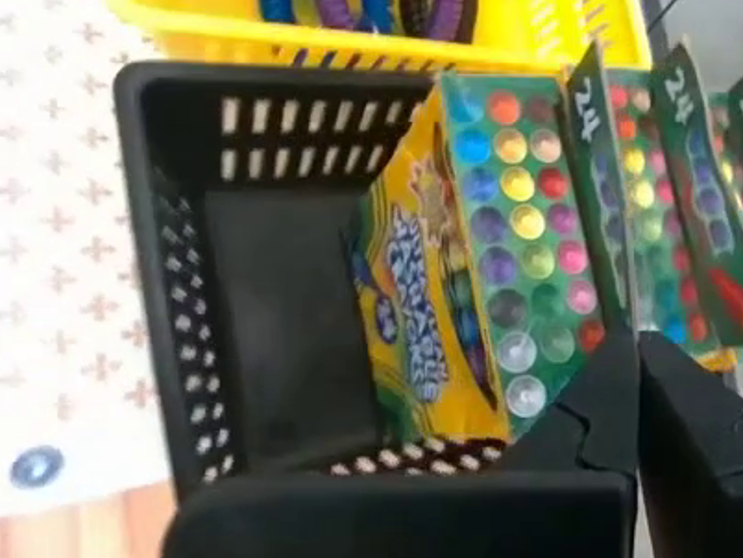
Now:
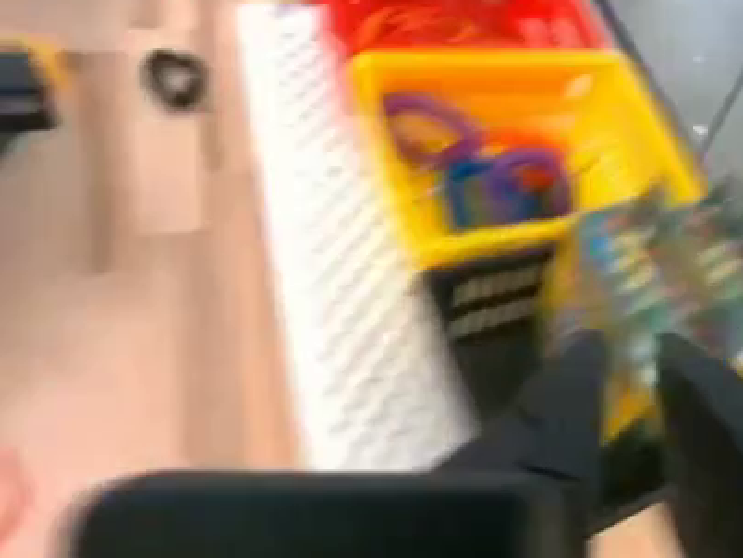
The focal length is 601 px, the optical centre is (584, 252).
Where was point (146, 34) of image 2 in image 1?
out of view
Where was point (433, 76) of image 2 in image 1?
out of view
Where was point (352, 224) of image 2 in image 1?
out of view
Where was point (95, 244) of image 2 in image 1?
out of view
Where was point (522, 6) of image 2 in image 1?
out of view
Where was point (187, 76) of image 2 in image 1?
out of view
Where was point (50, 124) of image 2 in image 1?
out of view
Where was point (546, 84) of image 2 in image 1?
out of view
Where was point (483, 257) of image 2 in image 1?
[263, 70]
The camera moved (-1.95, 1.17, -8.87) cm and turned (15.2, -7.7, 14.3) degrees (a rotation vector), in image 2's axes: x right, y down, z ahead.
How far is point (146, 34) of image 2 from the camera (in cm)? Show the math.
Match in image 1: out of view, so can't triangulate
Depth by eye ≈ 48.4 cm
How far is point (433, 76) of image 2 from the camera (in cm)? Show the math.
Match in image 1: out of view, so can't triangulate
Depth by eye ≈ 30.0 cm
